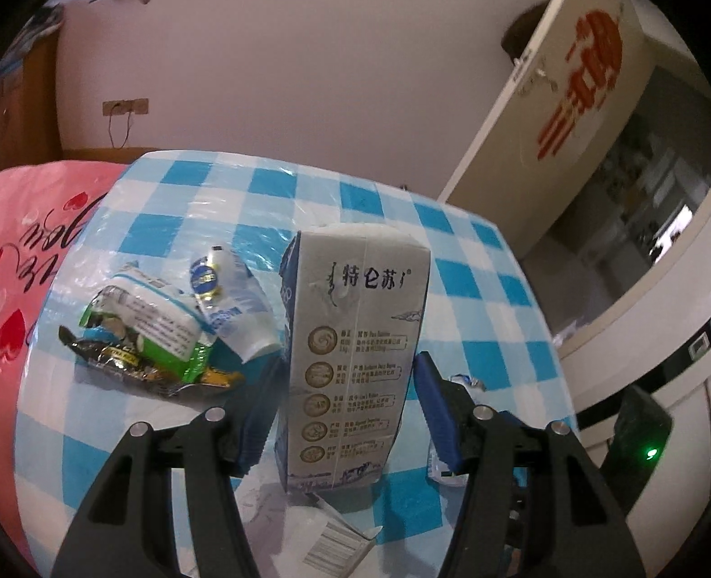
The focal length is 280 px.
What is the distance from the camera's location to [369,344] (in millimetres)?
99

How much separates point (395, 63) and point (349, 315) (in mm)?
1272

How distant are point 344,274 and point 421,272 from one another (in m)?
0.03

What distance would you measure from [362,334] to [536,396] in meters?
0.28

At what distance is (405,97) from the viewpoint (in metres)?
1.03

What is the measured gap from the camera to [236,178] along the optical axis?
29.3 cm

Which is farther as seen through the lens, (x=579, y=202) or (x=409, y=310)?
(x=579, y=202)

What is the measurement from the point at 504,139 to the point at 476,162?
157mm

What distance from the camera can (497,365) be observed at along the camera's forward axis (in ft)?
0.85

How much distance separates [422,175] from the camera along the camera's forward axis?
1.37 m

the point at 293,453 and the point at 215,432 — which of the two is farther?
the point at 293,453

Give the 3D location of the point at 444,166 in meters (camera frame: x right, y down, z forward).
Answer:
(0.478, -0.654, 1.325)

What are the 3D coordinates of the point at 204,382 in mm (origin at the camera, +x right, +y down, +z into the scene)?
(-92, 57, 144)

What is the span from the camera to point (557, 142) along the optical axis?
88.3 cm

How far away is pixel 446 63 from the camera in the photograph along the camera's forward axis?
0.87m

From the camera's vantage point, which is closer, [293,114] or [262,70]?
[262,70]

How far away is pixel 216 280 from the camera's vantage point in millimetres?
172

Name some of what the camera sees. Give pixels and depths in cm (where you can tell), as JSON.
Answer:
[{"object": "checked table", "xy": [467, 274], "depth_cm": 33.1}, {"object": "squashed bottle", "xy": [234, 305], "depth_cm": 16.9}, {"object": "white printed packet", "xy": [326, 537]}, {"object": "white door", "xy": [556, 106]}]
